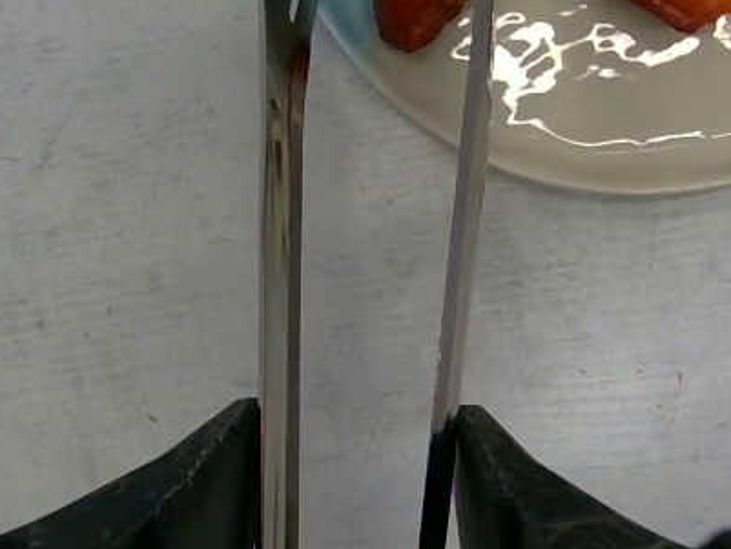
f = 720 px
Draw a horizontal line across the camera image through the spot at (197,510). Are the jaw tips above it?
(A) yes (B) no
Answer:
A
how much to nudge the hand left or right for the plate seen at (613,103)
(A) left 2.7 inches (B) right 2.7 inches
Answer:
B
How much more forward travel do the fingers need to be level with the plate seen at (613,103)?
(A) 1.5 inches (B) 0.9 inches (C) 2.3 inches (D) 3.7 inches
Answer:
D
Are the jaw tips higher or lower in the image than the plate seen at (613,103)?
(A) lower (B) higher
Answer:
A
